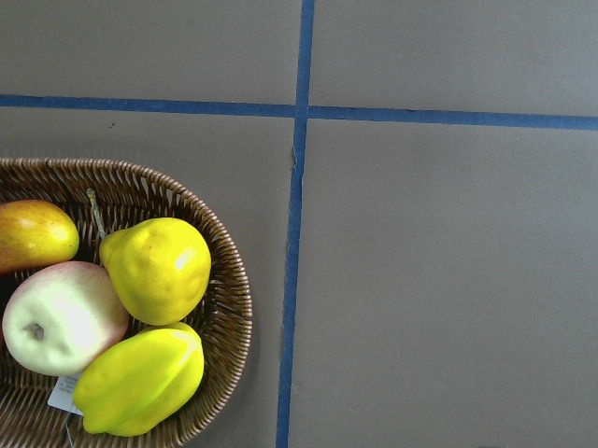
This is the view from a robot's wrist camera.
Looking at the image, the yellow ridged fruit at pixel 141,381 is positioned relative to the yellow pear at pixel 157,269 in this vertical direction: down.
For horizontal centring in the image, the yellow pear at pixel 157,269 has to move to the right.
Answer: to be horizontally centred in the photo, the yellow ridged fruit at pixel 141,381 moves right.
